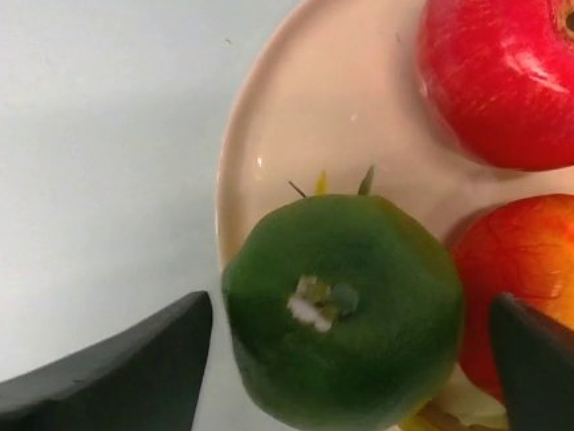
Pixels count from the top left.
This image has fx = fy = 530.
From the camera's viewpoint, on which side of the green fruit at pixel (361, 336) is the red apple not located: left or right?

left

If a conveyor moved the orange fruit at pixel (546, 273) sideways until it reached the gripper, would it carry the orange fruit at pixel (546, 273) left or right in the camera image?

left

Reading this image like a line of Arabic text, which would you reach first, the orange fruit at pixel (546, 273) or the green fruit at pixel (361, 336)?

the orange fruit

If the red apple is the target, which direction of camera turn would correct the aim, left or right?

right

